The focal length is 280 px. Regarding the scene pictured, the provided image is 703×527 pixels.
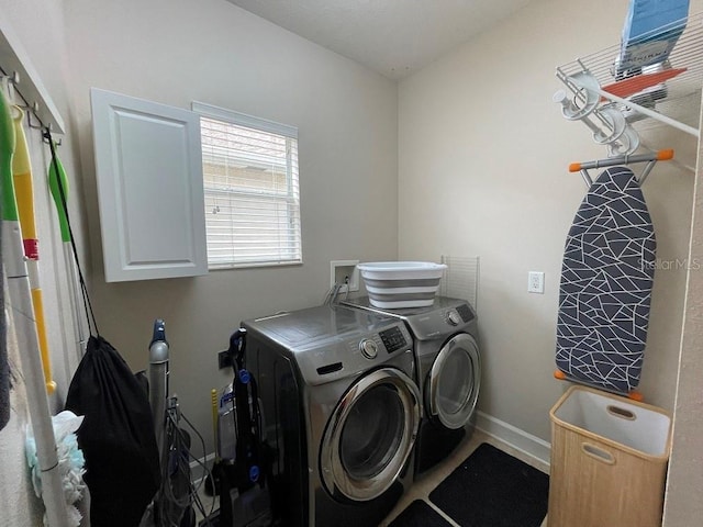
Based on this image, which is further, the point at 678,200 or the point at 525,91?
the point at 525,91

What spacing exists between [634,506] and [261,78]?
269 cm

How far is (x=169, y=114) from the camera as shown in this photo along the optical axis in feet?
4.10

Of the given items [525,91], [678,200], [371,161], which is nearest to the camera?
[678,200]

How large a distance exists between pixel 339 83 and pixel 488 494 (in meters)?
2.74

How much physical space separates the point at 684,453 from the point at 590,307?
122 cm

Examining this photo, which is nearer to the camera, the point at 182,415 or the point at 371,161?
the point at 182,415

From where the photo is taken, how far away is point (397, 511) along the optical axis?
4.69ft

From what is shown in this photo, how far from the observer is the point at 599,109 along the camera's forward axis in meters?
1.20

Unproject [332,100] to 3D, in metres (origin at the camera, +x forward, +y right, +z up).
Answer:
(2.03, -0.14, 1.18)

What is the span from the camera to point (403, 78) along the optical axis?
2357 millimetres

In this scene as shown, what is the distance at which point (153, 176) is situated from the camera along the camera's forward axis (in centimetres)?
123

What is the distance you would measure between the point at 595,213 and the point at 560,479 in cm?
122

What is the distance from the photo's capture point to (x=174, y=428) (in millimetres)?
1138

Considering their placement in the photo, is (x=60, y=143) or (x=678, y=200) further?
(x=678, y=200)

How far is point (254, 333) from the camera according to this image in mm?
1387

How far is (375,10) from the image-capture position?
164cm

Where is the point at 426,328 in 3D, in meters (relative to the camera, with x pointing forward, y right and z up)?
(1.51, 0.41, -0.35)

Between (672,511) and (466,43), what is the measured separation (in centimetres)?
243

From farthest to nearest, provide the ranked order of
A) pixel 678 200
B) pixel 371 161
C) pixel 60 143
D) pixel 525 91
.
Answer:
pixel 371 161 > pixel 525 91 > pixel 678 200 > pixel 60 143

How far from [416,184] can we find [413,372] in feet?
5.07

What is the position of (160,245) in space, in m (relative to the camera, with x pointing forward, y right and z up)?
(1.27, -0.87, 0.08)

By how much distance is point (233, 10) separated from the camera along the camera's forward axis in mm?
1574
